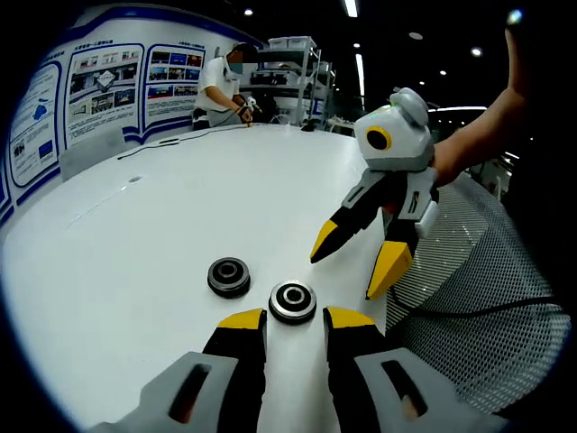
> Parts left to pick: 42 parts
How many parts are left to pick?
42 parts
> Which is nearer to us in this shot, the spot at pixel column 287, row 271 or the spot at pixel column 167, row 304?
the spot at pixel column 167, row 304
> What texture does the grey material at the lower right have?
It has a mesh-like texture with many small holes.
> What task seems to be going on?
Handheld grippers seem to be picking up or moving small round bearing-like parts on a white table.
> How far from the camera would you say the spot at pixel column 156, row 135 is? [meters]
about 1.768 meters
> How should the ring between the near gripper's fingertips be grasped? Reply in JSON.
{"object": "metal ring", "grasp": "close both fingers evenly on its outer rim", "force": "gentle but firm", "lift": "straight up"}
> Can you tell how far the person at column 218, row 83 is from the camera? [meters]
about 1.136 meters
